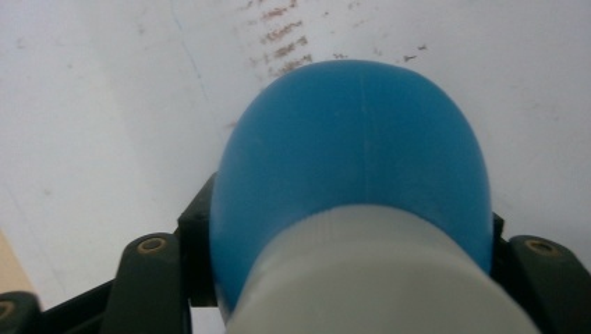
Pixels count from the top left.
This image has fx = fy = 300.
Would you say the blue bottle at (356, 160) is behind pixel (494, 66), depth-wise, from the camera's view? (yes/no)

no

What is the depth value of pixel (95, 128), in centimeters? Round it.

Roughly 21 centimeters from the viewpoint.

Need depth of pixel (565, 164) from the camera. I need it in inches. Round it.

8 inches or so.

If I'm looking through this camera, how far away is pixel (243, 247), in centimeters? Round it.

8 centimeters from the camera.

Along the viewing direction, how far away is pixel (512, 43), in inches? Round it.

Roughly 7 inches from the viewpoint.

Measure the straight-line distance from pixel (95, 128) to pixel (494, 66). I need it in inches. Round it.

I get 10 inches.

